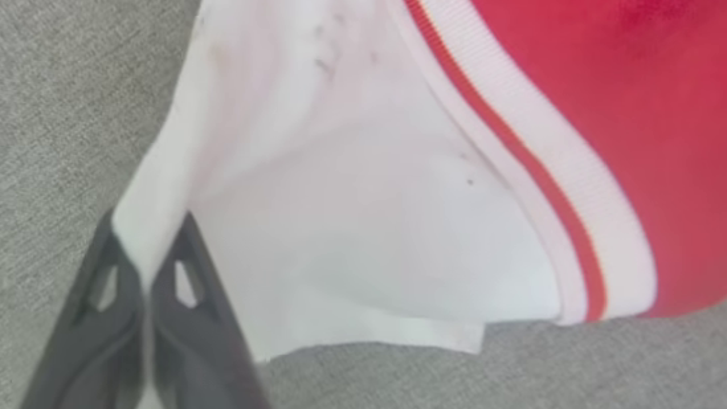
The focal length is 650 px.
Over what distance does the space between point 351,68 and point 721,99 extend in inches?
3.46

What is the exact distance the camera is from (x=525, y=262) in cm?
16.5

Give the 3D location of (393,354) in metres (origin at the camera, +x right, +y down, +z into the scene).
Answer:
(0.007, 0.038, 0.175)

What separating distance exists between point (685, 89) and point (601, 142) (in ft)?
0.081

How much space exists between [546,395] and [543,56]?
85 mm

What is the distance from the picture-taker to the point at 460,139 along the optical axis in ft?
0.535

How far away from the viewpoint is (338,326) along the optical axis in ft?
0.524

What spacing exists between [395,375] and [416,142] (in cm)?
6.1

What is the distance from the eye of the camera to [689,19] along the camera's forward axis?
0.177 meters

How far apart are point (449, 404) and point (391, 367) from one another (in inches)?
0.69

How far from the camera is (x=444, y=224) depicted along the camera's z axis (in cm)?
16.0

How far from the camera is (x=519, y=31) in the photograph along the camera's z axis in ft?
0.545

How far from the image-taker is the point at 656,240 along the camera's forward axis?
0.559ft

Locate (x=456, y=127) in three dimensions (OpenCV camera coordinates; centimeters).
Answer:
(2.1, -1.8, 16.3)

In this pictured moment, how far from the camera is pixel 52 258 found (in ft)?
0.518

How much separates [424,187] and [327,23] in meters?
0.044

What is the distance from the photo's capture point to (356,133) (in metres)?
0.153

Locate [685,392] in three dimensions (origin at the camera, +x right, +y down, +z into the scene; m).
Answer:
(0.079, 0.047, 0.191)
